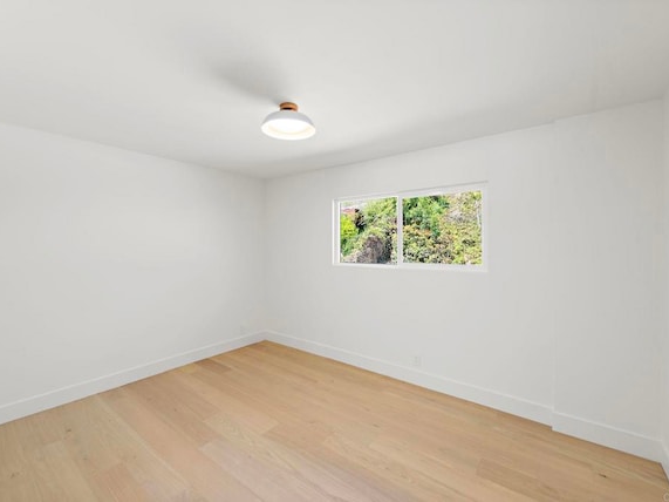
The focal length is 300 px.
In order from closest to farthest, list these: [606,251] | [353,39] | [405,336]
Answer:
[353,39], [606,251], [405,336]

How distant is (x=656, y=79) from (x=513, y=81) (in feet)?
2.60

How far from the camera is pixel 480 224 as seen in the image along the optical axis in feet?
9.22

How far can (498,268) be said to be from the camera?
8.66 ft

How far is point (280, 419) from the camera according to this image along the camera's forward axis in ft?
7.93

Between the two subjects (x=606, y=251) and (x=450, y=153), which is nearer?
(x=606, y=251)

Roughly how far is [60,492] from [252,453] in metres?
1.07

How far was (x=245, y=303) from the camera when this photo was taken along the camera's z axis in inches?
164

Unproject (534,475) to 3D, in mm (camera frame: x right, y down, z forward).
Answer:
(1221, 1374, 1878)

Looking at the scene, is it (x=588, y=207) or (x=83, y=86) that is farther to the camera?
(x=588, y=207)

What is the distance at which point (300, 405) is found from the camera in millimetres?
2639

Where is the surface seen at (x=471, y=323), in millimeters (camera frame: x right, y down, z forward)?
(1234, 653, 2759)

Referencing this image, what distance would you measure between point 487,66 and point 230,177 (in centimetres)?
320

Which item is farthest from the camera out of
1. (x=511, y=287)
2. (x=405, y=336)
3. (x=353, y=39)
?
(x=405, y=336)

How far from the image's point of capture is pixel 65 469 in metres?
1.82

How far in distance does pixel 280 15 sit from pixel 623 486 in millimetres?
3084

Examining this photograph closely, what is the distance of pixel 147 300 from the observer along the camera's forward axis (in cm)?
315

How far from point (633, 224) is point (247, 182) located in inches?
155

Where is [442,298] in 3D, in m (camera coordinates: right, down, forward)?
(1.03, 0.46, 2.92)

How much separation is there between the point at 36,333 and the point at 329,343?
281 centimetres

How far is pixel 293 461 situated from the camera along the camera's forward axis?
1940 mm

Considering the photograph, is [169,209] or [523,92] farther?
[169,209]

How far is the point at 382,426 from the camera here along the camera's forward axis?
2.35 meters
